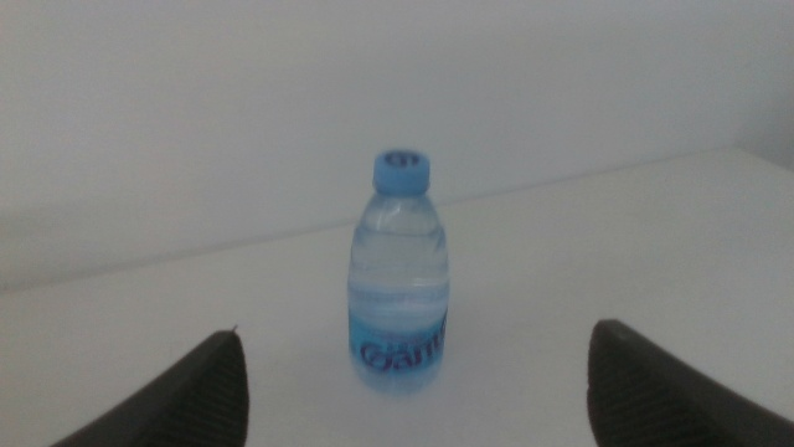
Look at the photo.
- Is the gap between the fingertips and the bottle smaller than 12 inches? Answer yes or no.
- Yes.
